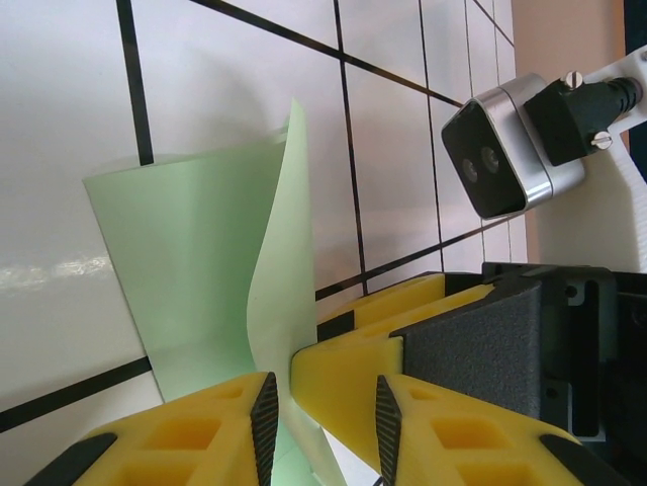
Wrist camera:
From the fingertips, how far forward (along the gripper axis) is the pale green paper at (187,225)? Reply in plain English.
Roughly 34 mm.
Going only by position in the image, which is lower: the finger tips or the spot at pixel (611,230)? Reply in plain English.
The finger tips are lower in the image.
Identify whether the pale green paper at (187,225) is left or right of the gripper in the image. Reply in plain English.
Hmm, left.
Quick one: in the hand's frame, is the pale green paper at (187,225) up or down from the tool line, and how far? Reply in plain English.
The pale green paper at (187,225) is 27 mm up.
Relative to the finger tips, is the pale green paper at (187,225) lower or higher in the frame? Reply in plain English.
In the frame, the pale green paper at (187,225) appears higher than the finger tips.
